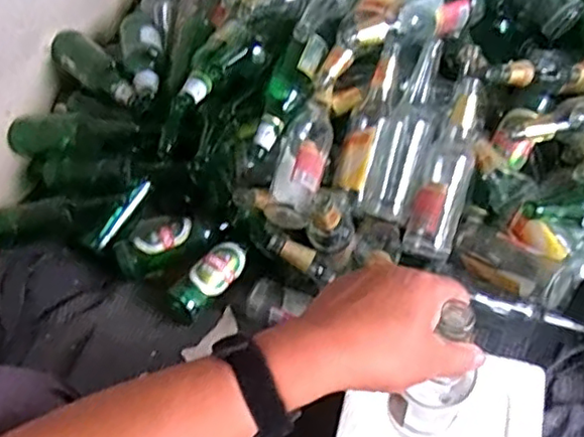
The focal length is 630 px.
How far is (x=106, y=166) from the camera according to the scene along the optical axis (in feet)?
3.680

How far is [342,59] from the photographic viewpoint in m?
0.953

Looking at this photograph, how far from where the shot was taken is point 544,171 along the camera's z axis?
101.6 cm

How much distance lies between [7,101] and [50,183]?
0.152 metres

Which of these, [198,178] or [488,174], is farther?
[198,178]

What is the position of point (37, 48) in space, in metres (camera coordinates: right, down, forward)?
(-0.429, -0.287, 1.066)

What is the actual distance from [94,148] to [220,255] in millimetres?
278

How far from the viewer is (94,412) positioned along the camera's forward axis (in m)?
0.341

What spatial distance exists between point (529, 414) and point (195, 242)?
0.561 m

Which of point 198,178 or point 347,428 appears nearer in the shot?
point 347,428

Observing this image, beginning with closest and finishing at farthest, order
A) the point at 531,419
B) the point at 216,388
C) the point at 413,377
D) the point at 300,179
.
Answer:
the point at 216,388
the point at 413,377
the point at 531,419
the point at 300,179

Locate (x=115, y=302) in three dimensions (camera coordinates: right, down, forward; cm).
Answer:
(-28.2, 13.5, 100.9)

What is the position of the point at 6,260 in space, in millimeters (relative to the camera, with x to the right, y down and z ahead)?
(-477, 70, 1056)

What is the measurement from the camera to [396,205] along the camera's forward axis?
0.915 metres

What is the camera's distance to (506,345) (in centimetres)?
94.9

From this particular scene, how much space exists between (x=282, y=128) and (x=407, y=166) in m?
0.192

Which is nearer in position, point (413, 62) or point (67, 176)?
point (413, 62)

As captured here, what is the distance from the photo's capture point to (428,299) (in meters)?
0.418

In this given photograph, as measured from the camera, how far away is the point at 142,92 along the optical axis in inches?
37.37

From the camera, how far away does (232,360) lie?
0.365 metres

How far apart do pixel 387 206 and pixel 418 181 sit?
58mm

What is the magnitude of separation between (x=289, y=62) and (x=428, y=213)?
12.04 inches

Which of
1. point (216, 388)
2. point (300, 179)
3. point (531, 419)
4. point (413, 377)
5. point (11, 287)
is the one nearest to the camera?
point (216, 388)
